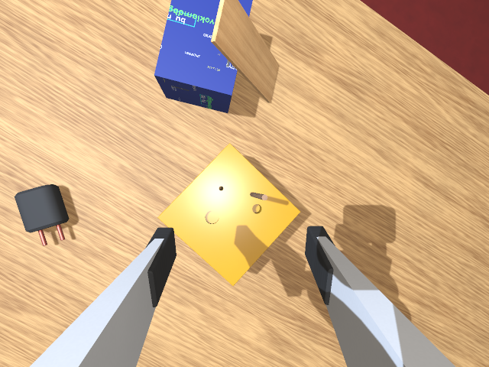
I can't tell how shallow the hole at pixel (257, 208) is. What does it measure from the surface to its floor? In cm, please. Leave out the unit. 1
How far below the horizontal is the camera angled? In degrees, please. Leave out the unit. 83
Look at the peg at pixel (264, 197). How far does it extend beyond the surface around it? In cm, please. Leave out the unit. 6
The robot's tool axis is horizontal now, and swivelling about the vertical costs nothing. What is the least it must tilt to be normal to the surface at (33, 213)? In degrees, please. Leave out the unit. 90
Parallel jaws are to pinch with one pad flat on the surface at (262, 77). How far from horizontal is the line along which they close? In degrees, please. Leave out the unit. 34
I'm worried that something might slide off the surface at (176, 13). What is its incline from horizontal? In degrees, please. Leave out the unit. 0
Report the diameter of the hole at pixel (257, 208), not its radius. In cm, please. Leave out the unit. 1
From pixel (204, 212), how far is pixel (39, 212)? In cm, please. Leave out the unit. 18
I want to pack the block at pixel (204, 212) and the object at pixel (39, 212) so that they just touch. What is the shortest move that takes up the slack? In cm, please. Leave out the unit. 11
